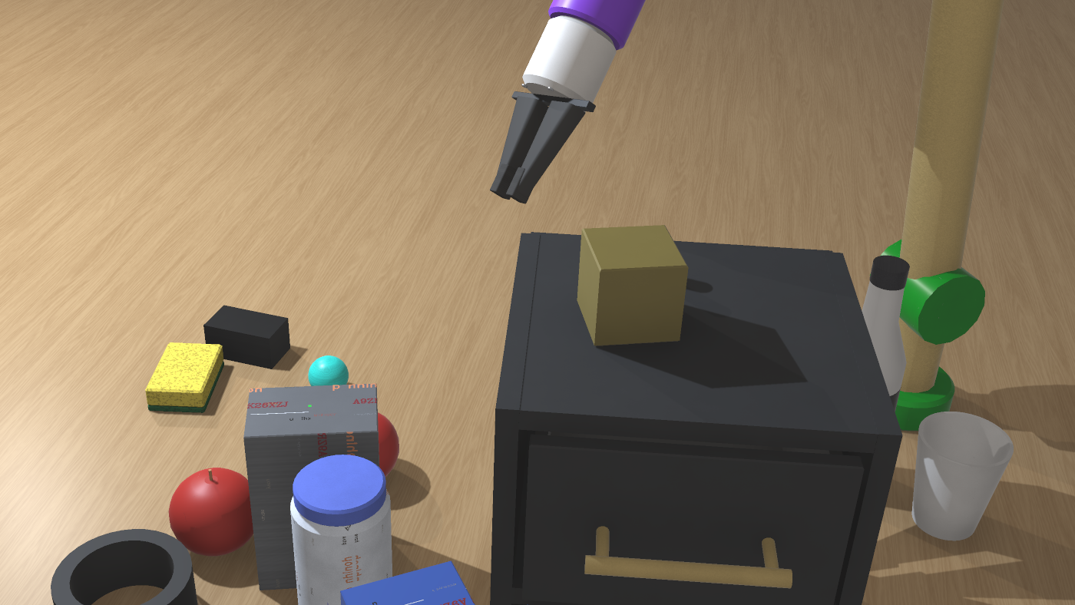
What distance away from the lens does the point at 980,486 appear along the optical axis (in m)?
1.033

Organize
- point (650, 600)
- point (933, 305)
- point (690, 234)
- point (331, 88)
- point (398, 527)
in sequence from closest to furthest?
point (650, 600) < point (398, 527) < point (933, 305) < point (690, 234) < point (331, 88)

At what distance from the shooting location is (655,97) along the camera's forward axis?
1.950m

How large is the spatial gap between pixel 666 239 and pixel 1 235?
100.8 cm

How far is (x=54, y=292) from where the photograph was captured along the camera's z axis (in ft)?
4.499

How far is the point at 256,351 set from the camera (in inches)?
49.31

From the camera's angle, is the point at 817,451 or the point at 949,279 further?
the point at 949,279

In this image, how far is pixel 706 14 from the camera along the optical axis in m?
2.331

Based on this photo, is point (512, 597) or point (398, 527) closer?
point (512, 597)

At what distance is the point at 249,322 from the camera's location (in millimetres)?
1263

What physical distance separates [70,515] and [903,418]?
0.779 metres

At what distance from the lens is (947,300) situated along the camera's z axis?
1.138 m

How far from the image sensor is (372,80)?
1.967 m

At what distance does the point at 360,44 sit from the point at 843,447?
156.5 cm

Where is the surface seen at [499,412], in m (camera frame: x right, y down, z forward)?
(-0.022, 0.064, 0.716)

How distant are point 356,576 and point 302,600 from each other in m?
0.056

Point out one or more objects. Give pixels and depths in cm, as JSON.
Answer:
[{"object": "ball", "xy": [328, 371], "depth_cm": 119.9}]

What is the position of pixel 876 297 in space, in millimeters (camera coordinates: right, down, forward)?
(285, -4, 1027)
